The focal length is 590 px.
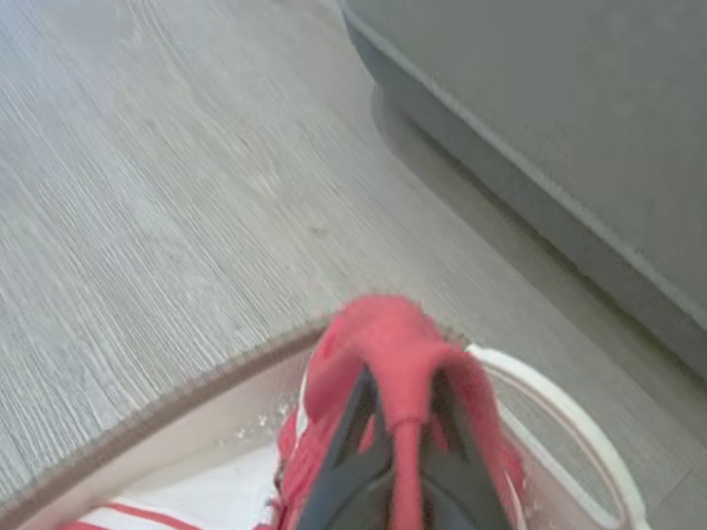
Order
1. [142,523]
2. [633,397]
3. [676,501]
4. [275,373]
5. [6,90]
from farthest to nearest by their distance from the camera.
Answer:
1. [6,90]
2. [633,397]
3. [676,501]
4. [275,373]
5. [142,523]

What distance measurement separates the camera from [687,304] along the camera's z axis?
340mm

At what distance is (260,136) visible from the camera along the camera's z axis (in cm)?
57.9

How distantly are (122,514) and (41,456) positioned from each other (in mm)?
188

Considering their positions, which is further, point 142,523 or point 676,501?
point 676,501

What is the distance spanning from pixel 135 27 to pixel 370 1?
1.062ft

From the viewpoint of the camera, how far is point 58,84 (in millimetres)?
605

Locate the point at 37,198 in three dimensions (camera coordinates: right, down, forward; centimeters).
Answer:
(-26.5, -5.5, 52.7)

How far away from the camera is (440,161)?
1.859 ft

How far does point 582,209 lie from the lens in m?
0.374

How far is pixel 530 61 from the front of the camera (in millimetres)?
353

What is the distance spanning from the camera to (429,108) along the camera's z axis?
1.528ft

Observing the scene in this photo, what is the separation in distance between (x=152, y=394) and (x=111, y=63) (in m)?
0.365

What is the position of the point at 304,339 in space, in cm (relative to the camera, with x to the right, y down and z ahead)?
(-2.4, 3.6, 28.7)

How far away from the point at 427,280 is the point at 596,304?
14.7 centimetres

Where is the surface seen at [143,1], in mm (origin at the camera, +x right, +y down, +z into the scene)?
(-228, -287, 684)

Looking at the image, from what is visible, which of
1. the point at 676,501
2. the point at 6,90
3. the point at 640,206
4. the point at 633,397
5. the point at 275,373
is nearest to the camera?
the point at 275,373

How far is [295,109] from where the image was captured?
600 mm

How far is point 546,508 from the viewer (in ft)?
0.910

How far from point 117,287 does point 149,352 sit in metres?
0.065

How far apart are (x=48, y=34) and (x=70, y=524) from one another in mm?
557

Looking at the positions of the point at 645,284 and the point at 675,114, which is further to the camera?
the point at 645,284

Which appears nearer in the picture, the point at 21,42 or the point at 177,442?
the point at 177,442
